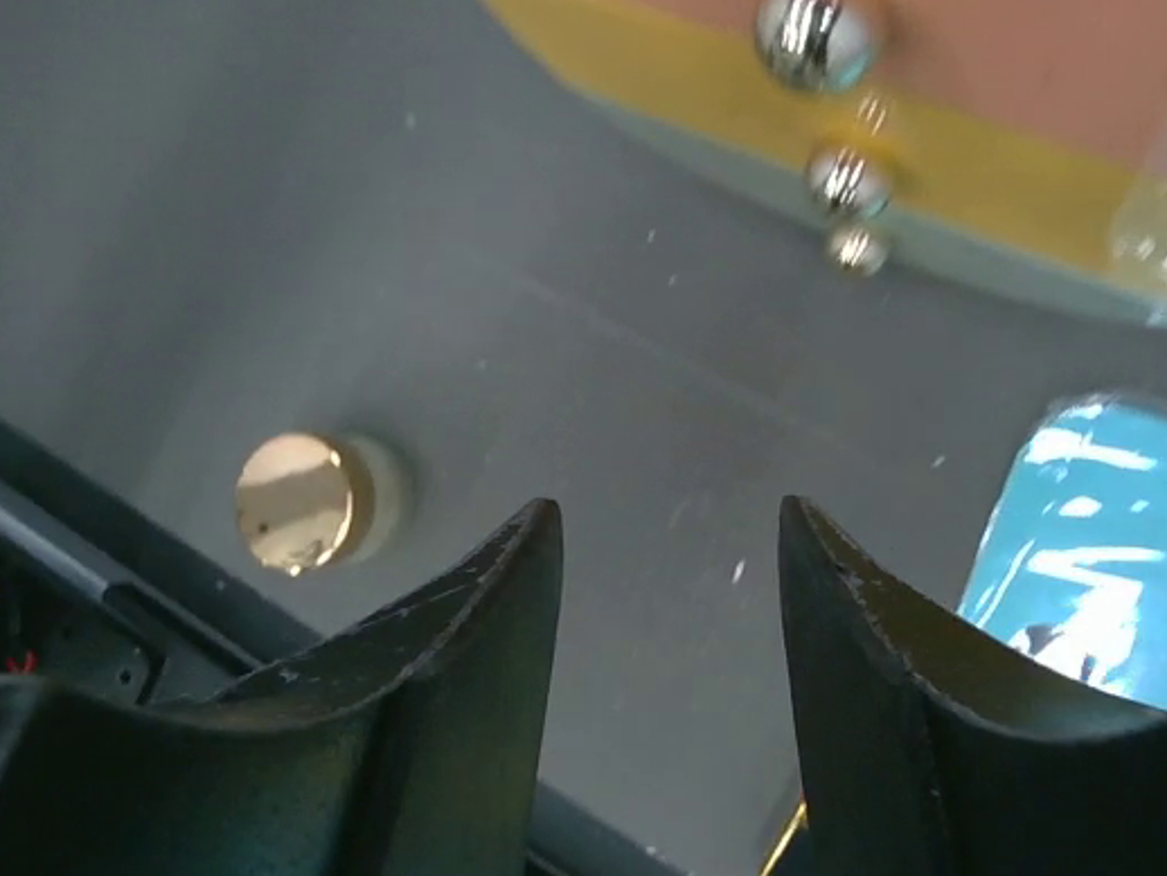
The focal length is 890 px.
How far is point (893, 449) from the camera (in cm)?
34.3
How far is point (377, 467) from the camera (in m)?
0.371
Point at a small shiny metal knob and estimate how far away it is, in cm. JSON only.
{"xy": [818, 39], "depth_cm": 14.4}
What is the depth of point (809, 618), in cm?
11.5
